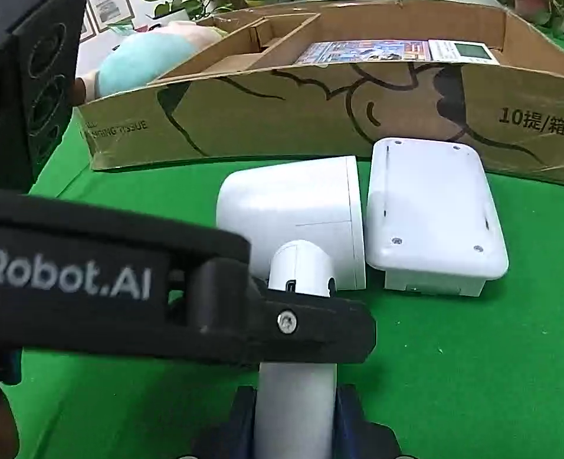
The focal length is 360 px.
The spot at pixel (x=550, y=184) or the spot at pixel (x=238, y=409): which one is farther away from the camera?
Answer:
the spot at pixel (x=550, y=184)
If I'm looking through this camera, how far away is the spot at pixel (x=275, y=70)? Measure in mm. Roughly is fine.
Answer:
about 241 mm
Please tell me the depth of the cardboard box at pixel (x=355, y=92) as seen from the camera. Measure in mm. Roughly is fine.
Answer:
about 237 mm
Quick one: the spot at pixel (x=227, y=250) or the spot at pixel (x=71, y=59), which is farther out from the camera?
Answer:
the spot at pixel (x=71, y=59)
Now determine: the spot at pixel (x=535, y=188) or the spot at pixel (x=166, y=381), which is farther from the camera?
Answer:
the spot at pixel (x=535, y=188)
